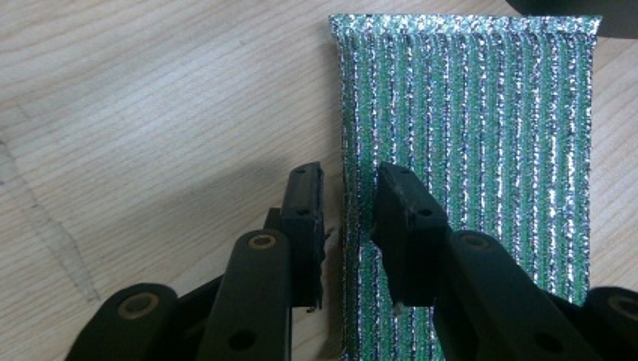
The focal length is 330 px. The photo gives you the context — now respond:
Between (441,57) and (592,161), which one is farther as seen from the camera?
(592,161)

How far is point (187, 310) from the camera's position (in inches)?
2.53

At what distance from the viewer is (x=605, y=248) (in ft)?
0.435

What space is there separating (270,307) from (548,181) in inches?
3.94

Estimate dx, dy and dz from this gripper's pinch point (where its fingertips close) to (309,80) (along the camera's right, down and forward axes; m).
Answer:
(-0.008, -0.033, 0.015)

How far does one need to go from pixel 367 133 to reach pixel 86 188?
0.102 m

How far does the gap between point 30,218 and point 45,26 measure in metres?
0.069

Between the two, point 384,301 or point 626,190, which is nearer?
point 384,301

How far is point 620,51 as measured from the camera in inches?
5.21

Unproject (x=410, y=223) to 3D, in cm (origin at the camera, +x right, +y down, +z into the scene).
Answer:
(2.1, 1.0, 7.4)

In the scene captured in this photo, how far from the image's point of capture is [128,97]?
118mm

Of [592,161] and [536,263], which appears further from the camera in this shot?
[592,161]

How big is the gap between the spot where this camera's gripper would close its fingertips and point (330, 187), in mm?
7

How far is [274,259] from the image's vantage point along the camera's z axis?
6.7 cm

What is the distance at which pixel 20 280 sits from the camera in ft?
0.380

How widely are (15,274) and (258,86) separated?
11.0 cm

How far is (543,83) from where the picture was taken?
104 millimetres

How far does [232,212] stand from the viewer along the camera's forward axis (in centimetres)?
12.1

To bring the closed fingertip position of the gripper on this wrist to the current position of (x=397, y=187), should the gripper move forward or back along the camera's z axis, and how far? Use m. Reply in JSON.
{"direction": "back", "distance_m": 0.021}

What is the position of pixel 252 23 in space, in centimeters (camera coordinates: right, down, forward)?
(-2.5, -5.8, 12.1)

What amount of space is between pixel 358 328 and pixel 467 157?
0.215 ft

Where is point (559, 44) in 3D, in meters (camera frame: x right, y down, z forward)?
(0.076, -0.043, 0.102)

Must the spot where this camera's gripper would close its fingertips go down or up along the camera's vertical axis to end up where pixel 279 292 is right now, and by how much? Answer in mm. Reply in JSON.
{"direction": "down", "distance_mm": 25}

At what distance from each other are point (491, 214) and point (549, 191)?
0.020m

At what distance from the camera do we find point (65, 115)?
11.6cm
